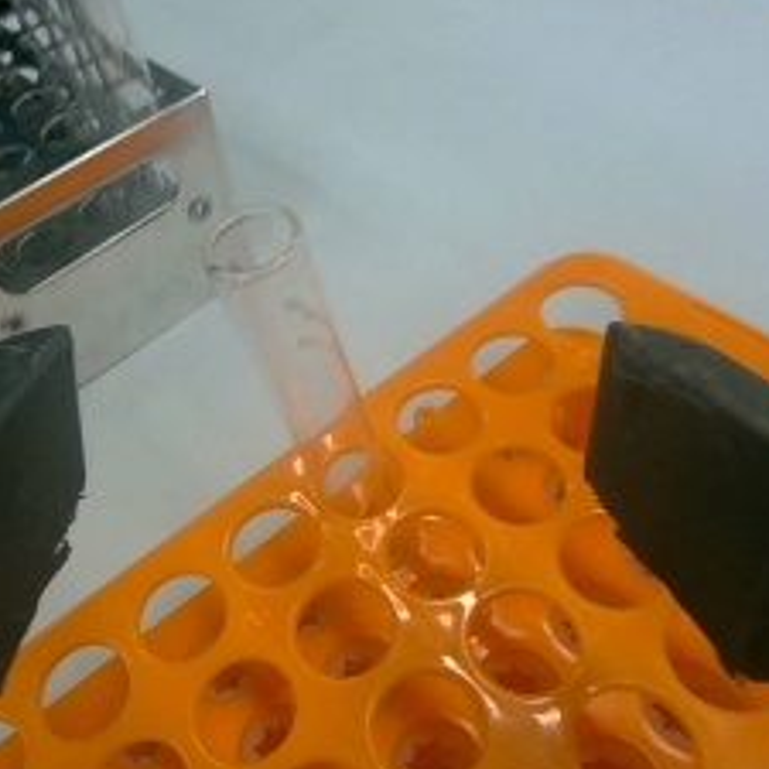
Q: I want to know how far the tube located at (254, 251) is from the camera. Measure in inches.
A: 4.2 in.
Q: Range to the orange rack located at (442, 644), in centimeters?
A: 13.1 cm.
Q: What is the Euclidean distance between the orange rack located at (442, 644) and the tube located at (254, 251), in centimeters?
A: 7.7 cm.
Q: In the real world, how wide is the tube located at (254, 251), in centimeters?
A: 1.4 cm.
